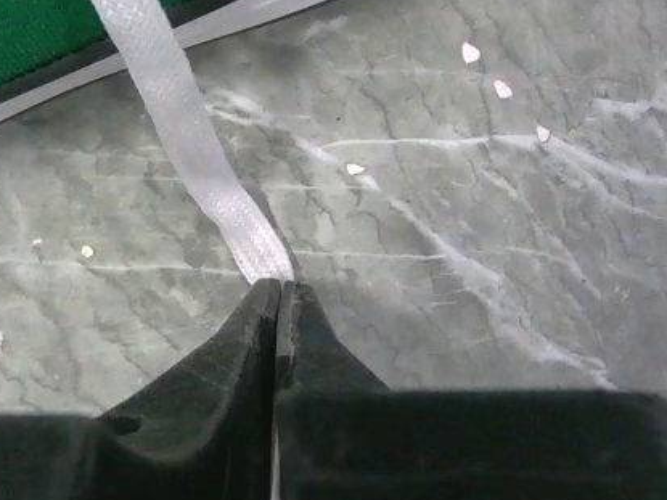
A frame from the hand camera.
What's the camera's distance to the spot at (229, 188), in inches? Roughly is fine. Digits only.
6

Check whether the spot at (272, 166) lies at a greater depth than the spot at (365, 452).
yep

Estimate how far from the lens the spot at (291, 127) is. Answer in inches. Roughly is fine. Digits only.
6

What's the distance between the spot at (229, 188) and the spot at (2, 246), in inches? Roughly is fine. Digits only.
2

What distance is the spot at (175, 116) from the camera at, in inches? Roughly is fine. Digits only.
5

